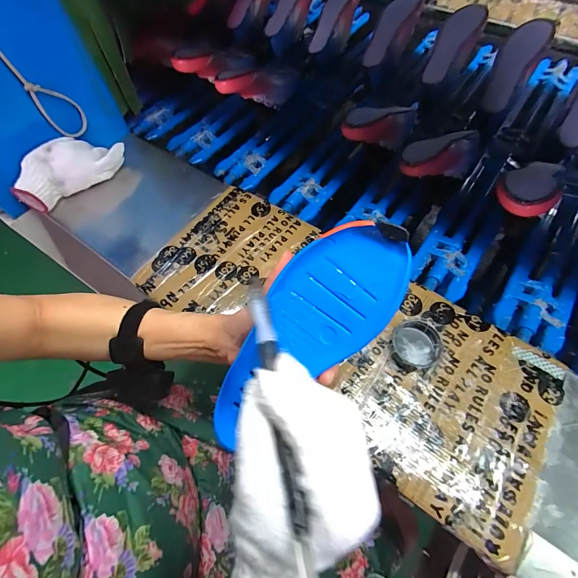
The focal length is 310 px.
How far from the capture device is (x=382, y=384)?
15.31 inches

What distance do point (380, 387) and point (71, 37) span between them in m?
0.751

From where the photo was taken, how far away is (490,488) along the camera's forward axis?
0.332m

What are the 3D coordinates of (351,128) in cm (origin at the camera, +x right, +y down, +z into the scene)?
(10.3, -26.5, 51.4)

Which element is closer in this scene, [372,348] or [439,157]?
[372,348]

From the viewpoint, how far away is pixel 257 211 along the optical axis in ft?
1.742

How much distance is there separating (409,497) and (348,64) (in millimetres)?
921

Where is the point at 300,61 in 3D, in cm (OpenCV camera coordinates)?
(3.1, -61.4, 84.0)

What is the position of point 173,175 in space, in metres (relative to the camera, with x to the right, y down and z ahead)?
(-0.227, -0.224, 0.613)

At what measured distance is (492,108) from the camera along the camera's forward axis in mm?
618

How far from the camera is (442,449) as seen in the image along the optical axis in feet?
1.158

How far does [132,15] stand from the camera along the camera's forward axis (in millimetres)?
703

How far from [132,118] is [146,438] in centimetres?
66.6

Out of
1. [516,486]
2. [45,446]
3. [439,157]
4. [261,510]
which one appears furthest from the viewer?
[439,157]

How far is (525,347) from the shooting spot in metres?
0.403

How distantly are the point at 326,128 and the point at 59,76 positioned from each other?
1.716 ft

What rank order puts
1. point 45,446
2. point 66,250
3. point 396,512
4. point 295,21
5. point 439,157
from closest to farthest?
point 45,446 < point 439,157 < point 396,512 < point 66,250 < point 295,21

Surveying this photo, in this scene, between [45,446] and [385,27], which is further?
[385,27]

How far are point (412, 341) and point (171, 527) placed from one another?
342 mm

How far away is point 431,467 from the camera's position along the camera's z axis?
1.133 feet

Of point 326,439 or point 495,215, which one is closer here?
point 326,439

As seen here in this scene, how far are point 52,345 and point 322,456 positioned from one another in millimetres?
305

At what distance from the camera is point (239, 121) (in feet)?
2.370
